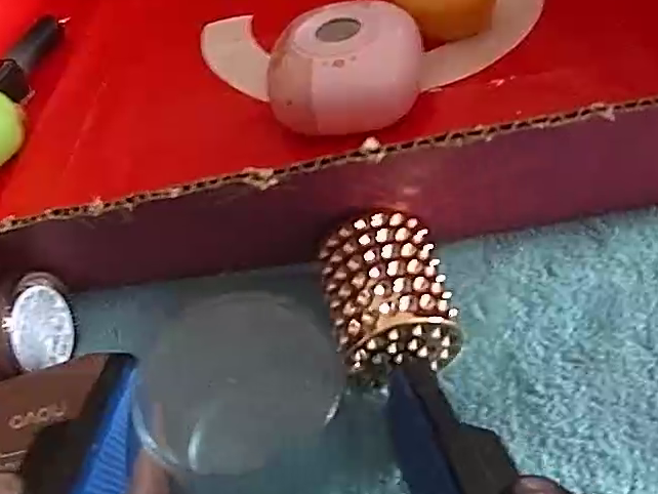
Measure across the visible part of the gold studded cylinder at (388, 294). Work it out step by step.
True size ≈ 2.4 cm
Edges: (329, 315), (444, 276)
Apparent size = sqrt((444 - 329)^2 + (315 - 276)^2) = 121 px
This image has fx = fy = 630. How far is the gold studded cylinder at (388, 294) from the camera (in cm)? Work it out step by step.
Distance from the camera = focal length * true size / apparent size = 630 * 2.4 / 121 = 12.5 cm
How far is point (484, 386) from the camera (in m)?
0.120
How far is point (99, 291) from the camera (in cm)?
17.2
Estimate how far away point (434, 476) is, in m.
0.086
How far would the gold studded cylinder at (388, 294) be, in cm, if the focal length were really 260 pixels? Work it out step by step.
Distance from the camera = focal length * true size / apparent size = 260 * 2.4 / 121 = 5.2 cm
